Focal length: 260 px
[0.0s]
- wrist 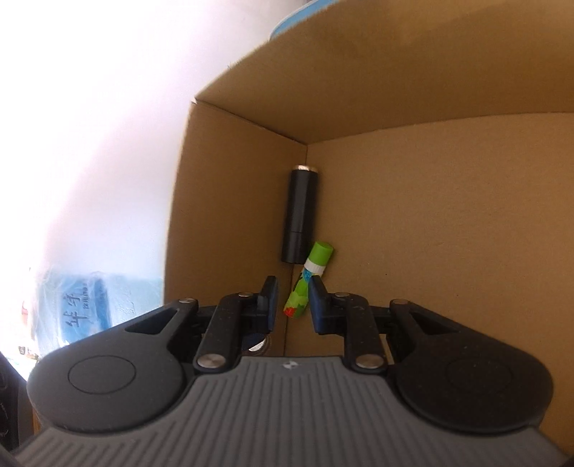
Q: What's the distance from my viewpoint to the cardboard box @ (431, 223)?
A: About 15.8 cm.
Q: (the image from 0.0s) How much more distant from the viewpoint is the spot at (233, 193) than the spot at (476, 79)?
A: About 9.4 cm.
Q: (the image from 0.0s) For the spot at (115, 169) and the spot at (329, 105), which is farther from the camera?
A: The spot at (115, 169).
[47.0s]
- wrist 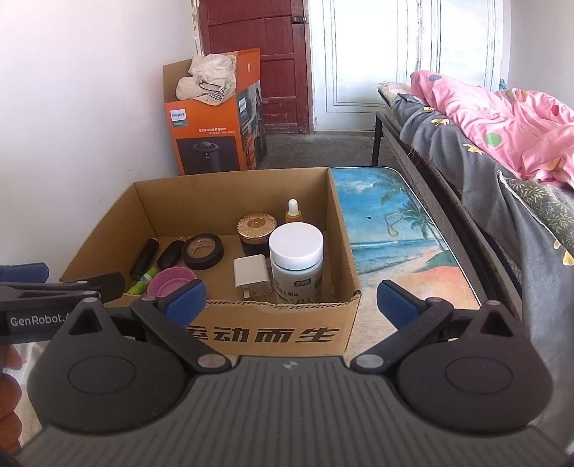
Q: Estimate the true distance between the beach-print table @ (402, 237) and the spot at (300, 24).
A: About 185.2 cm.
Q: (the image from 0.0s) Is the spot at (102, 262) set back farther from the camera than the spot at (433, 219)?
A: Yes.
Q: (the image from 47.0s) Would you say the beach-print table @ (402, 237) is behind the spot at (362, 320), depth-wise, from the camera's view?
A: Yes.
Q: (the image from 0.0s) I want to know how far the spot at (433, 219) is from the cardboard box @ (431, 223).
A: About 0.3 cm.
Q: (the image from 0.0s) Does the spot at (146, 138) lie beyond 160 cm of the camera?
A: No.
